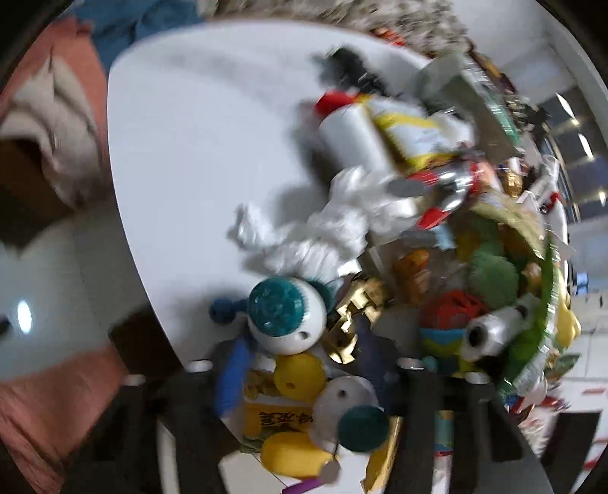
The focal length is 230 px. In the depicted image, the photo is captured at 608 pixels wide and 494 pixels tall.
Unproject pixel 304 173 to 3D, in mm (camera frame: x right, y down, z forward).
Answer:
(-1, -64, 158)

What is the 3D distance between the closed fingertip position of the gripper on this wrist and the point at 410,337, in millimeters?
95

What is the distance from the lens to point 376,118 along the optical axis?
0.137 m

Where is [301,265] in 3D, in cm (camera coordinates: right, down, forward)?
(-0.2, 0.1, 12.6)

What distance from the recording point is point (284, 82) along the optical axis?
165mm

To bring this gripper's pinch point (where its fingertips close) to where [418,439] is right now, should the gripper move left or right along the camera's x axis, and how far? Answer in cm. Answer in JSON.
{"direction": "right", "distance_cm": 2.8}

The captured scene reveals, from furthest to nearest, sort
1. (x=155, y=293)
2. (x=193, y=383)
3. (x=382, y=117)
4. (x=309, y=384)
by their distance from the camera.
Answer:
(x=382, y=117)
(x=155, y=293)
(x=309, y=384)
(x=193, y=383)

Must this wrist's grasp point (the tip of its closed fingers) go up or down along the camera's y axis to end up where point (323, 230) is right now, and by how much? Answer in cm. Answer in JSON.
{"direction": "up", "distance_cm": 5.6}

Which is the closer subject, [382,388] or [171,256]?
[382,388]

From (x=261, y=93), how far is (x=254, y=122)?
37 millimetres

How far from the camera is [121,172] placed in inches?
4.39

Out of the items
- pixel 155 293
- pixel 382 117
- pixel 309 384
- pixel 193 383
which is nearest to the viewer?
pixel 193 383

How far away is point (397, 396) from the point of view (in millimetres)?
67

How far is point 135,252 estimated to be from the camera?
113 millimetres

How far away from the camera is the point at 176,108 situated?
129 millimetres

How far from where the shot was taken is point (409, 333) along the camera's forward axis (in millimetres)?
169

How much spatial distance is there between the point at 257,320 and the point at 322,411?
0.154 ft

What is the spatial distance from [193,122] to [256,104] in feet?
0.173

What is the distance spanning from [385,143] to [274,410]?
17.3 centimetres

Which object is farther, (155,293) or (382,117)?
(382,117)

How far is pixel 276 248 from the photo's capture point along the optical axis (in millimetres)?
139

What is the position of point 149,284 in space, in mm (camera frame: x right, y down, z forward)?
(-91, 11, 114)

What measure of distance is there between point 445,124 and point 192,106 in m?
0.234

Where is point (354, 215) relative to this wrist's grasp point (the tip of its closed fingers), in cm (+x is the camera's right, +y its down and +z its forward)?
(2.7, -6.5, 0.3)

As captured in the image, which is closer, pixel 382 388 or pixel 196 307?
pixel 382 388

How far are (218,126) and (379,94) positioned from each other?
0.185 metres

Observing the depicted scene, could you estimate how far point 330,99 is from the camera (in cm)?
15.8
